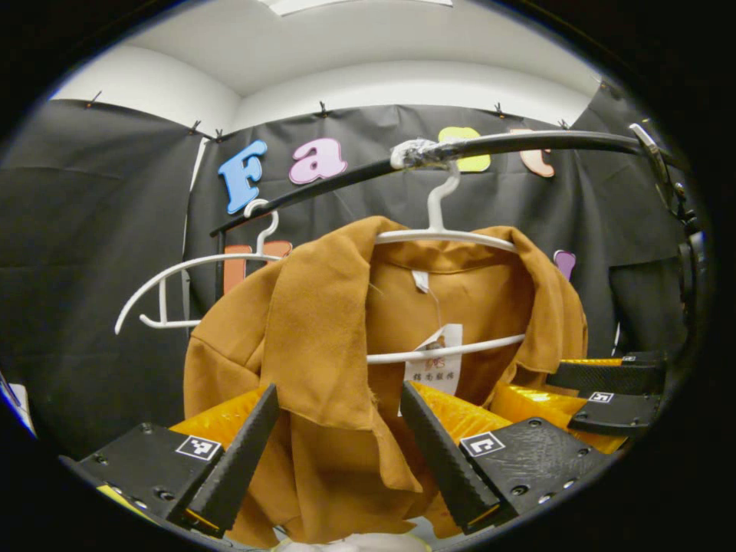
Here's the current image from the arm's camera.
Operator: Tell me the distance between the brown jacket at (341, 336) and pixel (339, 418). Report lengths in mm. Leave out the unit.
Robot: 52
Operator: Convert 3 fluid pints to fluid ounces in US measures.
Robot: Three US pints equal 48 US fluid ounces.
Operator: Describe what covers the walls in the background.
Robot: Black fabric sheets
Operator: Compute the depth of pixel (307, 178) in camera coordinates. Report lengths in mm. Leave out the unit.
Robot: 778
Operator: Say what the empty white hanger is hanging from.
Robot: The black rail
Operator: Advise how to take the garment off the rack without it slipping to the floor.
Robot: Lift it by the hanger's hook
